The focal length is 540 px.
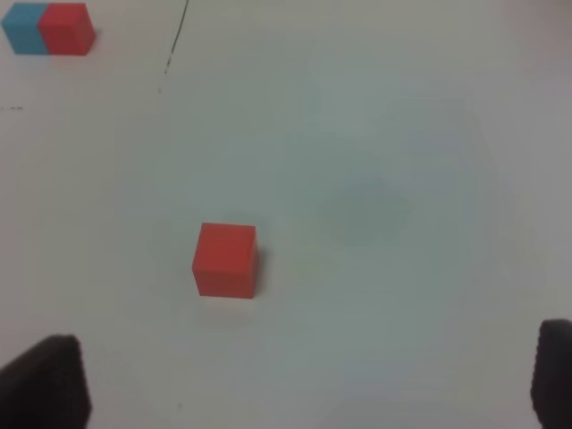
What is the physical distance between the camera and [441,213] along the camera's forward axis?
387 mm

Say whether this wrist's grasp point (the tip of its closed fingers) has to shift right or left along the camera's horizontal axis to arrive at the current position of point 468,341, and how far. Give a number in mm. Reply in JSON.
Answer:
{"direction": "right", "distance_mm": 105}

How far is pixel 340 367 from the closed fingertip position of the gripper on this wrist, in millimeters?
204

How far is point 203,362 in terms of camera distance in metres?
0.316

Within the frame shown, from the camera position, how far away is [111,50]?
50.7cm

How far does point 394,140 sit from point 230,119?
0.442 ft

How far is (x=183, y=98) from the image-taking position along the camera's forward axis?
0.465 meters

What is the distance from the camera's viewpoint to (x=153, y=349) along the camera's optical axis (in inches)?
12.63

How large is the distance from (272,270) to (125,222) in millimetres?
110

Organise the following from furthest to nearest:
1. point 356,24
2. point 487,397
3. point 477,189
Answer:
point 356,24 → point 477,189 → point 487,397

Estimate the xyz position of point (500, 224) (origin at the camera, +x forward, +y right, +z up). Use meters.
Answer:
(0.381, 0.147, -0.007)

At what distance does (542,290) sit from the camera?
13.70 inches

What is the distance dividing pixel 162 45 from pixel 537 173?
1.135ft

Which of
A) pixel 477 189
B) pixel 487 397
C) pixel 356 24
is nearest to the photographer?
pixel 487 397

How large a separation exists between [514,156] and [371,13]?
0.220m

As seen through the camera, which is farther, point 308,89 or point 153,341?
point 308,89

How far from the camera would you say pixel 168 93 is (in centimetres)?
46.9

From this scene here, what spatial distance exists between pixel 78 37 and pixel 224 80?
13.8 cm

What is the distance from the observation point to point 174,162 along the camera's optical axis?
41.8 cm

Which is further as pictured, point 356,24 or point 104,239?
point 356,24

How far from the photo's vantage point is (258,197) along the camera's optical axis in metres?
0.396

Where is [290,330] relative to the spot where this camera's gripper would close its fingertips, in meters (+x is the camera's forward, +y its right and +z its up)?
(0.208, -0.001, -0.039)

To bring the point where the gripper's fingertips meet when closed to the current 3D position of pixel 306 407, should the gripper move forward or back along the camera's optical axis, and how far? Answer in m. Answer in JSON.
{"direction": "forward", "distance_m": 0.180}

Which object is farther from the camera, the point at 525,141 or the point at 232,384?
the point at 525,141

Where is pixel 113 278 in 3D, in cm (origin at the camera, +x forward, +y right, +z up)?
(35.1, -11.2, -4.1)

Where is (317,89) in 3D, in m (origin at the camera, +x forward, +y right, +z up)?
(0.474, 0.026, 0.109)

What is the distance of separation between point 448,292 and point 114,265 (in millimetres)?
215
